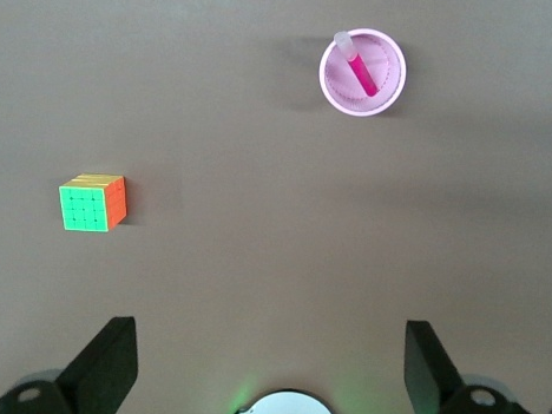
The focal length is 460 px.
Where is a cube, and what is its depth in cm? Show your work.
Pixel: (92, 199)
Opposite edges: (92, 173), (92, 230)
Apparent size = 230 − 173 = 57 px
Physical size ≈ 7.8 cm
Depth = focal length × physical size / apparent size = 460 × 7.8 / 57 = 62.9 cm
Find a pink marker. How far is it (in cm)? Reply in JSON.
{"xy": [341, 39], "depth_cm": 45.8}
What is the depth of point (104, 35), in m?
0.57
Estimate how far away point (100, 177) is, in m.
0.62
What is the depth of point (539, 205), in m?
0.60
